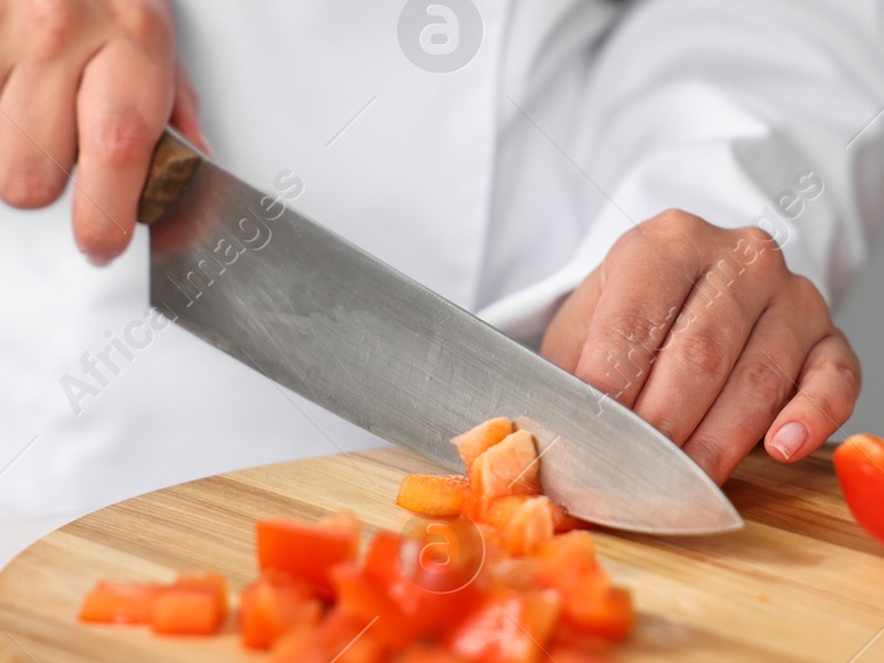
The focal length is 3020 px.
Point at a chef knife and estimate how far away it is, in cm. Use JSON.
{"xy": [396, 349], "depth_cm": 89.6}
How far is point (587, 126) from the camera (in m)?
1.09
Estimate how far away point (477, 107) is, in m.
1.03
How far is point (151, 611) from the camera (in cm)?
77.4
